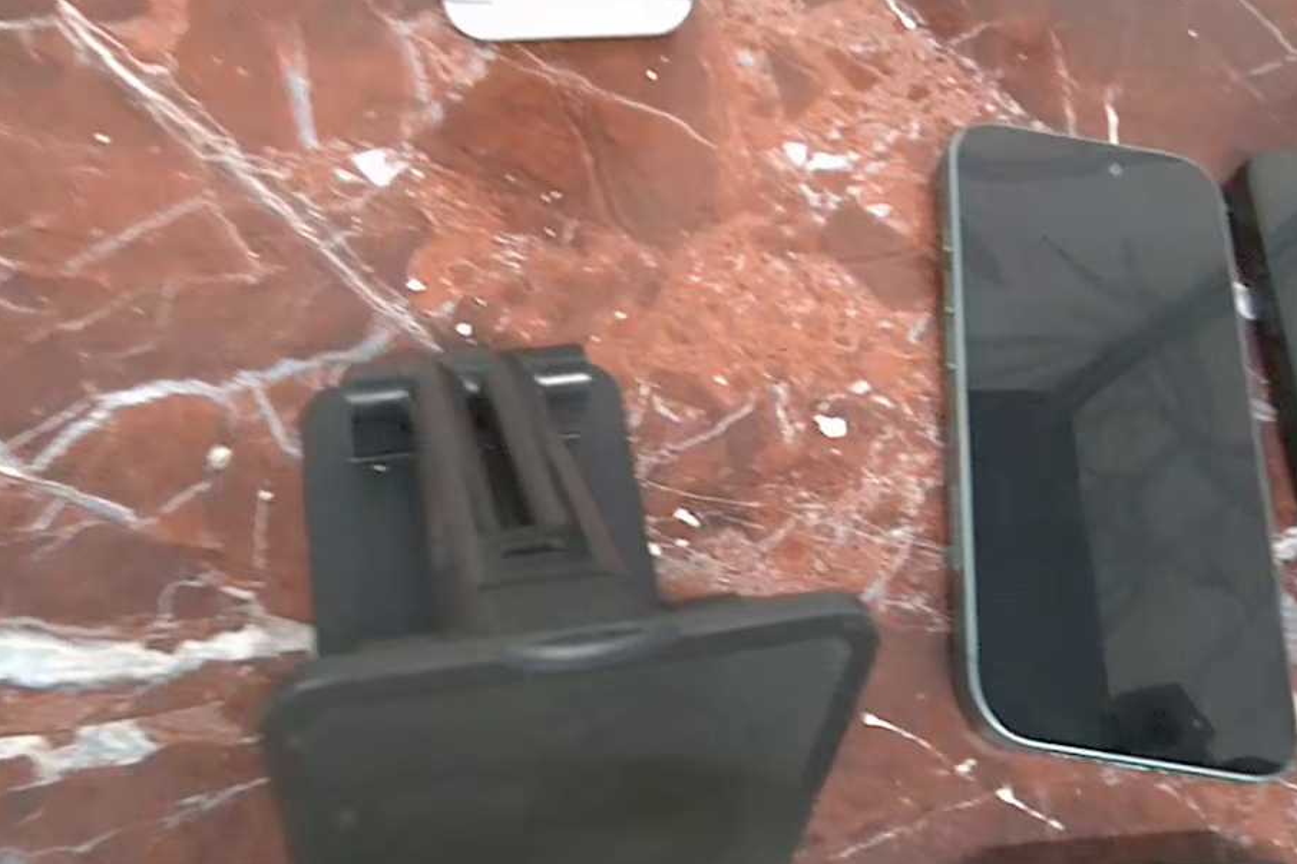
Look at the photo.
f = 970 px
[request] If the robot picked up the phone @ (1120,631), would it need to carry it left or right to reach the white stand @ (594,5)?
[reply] Left.
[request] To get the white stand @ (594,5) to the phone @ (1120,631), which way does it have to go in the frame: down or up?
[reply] Down.
